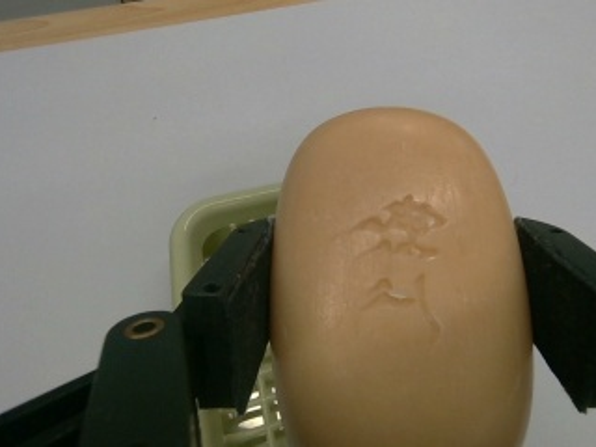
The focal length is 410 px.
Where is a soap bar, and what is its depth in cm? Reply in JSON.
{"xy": [399, 319], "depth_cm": 7.4}
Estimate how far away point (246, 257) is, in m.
0.079
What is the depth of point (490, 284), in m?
0.080
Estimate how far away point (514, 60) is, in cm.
27.5
